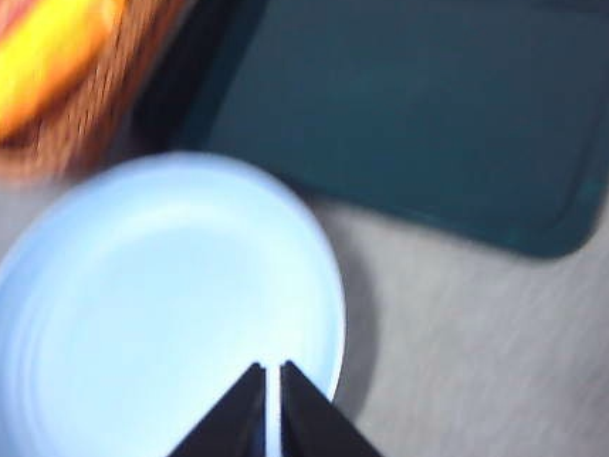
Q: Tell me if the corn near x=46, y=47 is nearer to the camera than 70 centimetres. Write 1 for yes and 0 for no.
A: 1
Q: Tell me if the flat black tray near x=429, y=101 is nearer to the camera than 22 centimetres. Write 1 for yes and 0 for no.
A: 0
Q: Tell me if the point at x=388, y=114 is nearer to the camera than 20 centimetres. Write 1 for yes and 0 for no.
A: 0
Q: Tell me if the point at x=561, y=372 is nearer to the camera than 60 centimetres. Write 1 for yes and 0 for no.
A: 1
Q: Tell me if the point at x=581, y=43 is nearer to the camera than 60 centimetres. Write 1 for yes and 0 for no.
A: 1
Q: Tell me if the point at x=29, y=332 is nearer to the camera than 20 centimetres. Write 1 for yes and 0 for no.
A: 0
